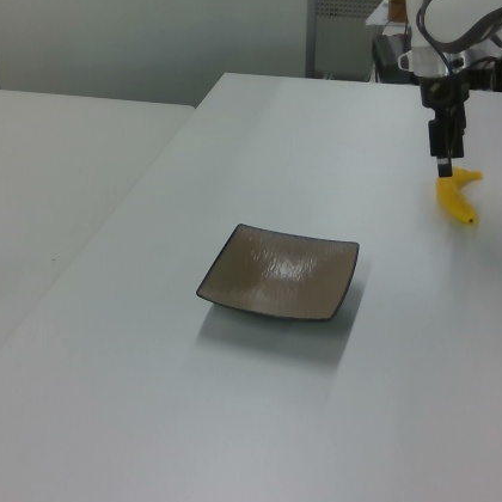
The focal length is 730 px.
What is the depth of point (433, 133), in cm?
118.4
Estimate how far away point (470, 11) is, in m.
0.995
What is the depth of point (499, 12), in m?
0.977
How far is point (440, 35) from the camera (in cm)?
103.3
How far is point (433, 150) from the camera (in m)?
1.194
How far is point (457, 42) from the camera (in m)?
1.028
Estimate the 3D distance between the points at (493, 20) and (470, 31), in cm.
3.2
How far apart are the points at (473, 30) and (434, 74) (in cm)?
15.8
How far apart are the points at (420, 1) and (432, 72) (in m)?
0.111
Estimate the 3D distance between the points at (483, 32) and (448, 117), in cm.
20.0
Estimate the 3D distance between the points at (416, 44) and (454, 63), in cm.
6.7
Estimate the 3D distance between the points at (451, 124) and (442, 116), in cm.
2.5
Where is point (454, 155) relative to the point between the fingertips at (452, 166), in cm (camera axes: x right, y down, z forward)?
1.6, -2.4, 3.3
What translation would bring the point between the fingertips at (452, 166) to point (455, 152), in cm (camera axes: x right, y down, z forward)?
1.7, -3.0, 2.9
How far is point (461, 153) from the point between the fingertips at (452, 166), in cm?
4.5
